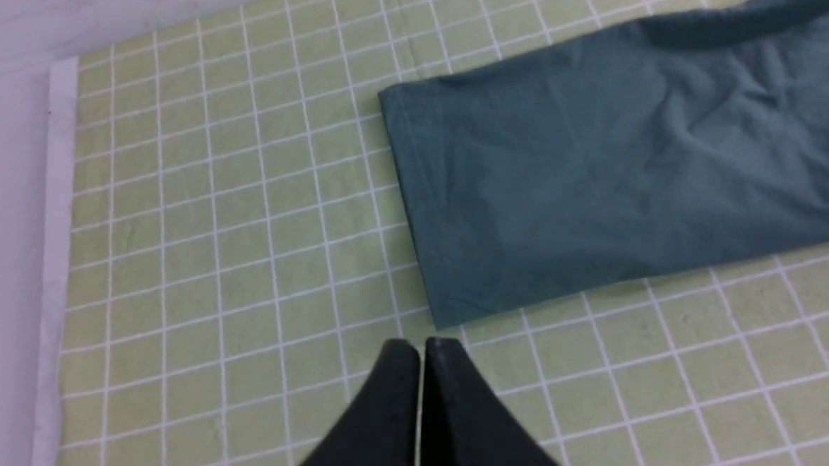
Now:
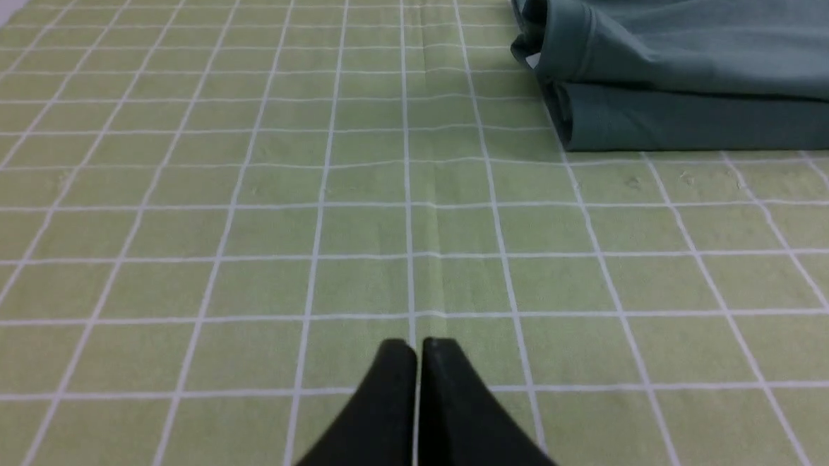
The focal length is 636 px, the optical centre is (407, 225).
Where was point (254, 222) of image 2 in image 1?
hidden
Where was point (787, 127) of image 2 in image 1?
[762, 251]
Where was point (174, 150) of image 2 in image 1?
[286, 369]
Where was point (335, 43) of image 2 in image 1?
[364, 185]
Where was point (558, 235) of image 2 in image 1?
[596, 406]
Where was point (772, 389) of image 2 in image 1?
out of view
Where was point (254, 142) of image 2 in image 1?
[342, 345]
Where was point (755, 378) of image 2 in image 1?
out of view
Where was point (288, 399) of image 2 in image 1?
out of view
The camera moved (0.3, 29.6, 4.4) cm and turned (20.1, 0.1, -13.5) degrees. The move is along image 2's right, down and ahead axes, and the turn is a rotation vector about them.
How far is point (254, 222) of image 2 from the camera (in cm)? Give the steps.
Match in image 1: hidden, so can't triangulate
Estimated depth ≈ 33.9 cm
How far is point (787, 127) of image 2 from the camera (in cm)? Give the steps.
Match in image 1: (762, 251)
Lens distortion: small
Without the rotation = (762, 251) rotated by (-20.1, -0.1, 13.5) degrees = (753, 581)
Parallax in y = 581 - 127 = 454 px
Pixels from centre = 581 - 225 = 356 px
Depth = (focal length × move down - pixels from centre × move ahead) / parallax = (636 × 29.6 - 356 × 4.4) / 454 = (18825.6 - 1566.4) / 454 = 17259.2 / 454 = 38.0 cm
